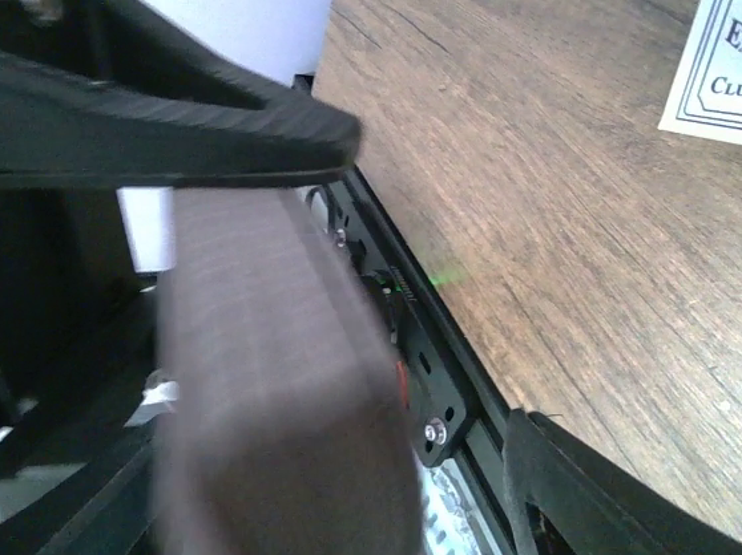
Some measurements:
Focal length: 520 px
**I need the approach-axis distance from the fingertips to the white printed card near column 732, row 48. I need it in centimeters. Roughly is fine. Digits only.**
9

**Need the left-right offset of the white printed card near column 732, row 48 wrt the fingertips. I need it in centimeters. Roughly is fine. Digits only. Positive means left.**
-11

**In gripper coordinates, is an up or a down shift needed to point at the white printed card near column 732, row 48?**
up

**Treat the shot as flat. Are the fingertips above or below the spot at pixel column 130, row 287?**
below

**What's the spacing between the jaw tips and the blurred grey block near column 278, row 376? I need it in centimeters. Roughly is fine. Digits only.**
6

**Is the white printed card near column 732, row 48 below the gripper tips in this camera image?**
no

